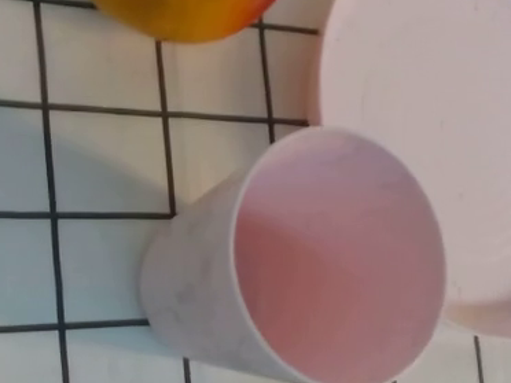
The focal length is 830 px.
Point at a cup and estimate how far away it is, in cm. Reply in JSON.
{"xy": [300, 273], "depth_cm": 30.0}
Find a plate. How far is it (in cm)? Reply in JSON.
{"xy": [447, 63], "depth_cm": 37.5}
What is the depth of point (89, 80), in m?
0.305
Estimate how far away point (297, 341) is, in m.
0.288
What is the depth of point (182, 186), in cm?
31.5
